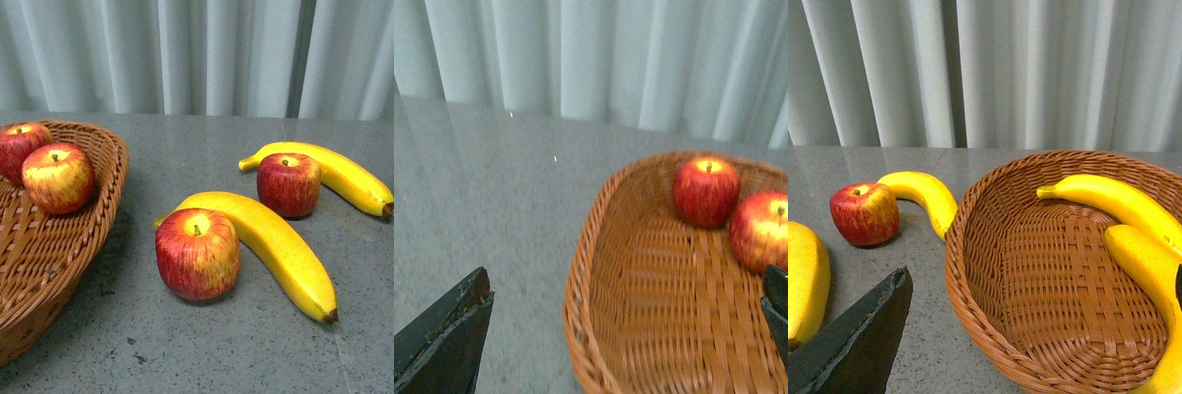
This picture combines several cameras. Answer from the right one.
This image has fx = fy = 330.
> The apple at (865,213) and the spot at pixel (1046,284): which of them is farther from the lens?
The apple at (865,213).
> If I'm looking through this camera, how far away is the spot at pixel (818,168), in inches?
About 23.1 inches.
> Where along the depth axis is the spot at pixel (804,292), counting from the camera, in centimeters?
About 27.7 centimeters.
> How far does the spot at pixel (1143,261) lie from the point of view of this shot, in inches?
About 10.8 inches.
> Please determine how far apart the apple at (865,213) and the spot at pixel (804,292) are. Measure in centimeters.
About 10.3 centimeters.
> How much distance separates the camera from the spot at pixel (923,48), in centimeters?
About 58.5 centimeters.
